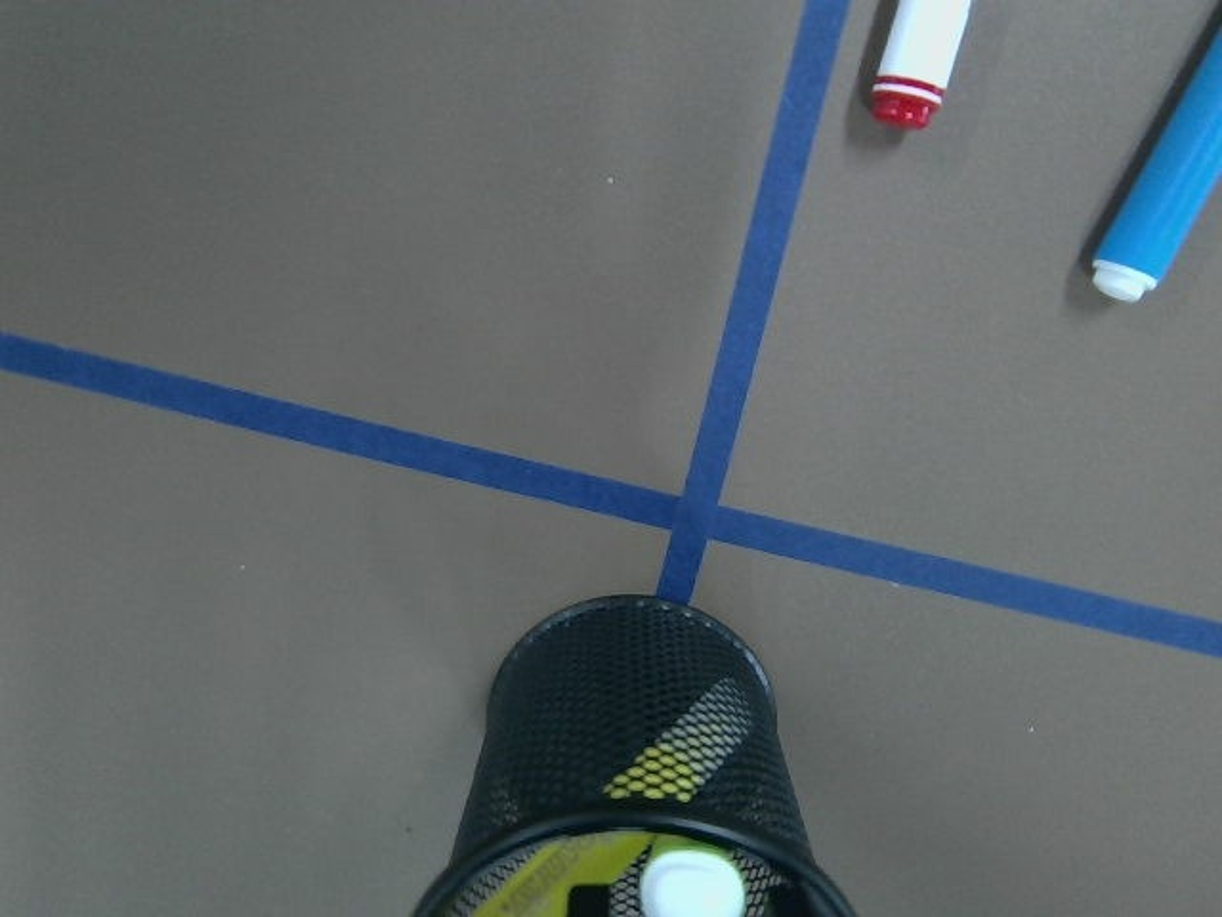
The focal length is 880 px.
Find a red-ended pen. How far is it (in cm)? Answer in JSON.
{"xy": [927, 29], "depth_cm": 19.5}
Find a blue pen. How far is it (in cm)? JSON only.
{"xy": [1156, 218], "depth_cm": 20.4}
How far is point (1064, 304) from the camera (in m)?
0.22
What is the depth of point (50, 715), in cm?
25.7
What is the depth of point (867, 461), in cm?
23.1
